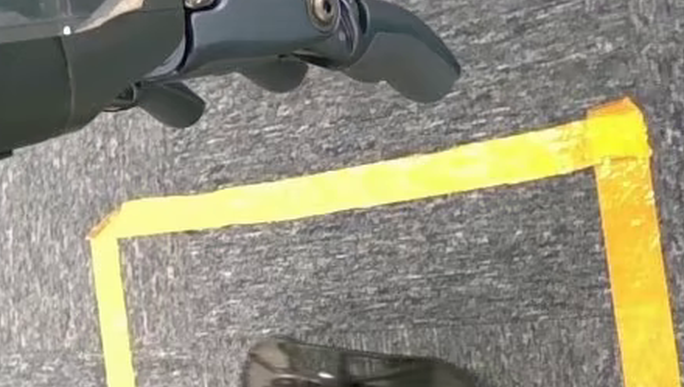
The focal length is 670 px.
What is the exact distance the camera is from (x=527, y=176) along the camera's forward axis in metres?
0.639

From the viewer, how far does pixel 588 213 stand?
24.86 inches

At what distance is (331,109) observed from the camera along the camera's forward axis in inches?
26.96

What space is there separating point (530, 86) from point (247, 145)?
0.284m

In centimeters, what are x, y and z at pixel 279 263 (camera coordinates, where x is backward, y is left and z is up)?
(-68.6, 6.6, -7.2)

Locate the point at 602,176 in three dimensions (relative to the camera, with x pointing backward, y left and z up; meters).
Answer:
(-0.626, -0.233, 0.014)

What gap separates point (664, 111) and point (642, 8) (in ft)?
0.312

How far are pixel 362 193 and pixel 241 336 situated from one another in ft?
0.640

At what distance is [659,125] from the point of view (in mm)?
621

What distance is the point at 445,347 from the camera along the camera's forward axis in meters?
0.648

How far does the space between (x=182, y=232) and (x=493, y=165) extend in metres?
0.332

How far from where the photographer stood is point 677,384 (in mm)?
599

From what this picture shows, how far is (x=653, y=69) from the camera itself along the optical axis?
0.627m

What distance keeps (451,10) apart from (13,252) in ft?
1.874

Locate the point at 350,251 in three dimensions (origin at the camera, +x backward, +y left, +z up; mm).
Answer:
(-670, -7, -58)

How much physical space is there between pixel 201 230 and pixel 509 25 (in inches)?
14.65

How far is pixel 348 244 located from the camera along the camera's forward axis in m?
0.671

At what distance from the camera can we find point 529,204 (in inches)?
25.12
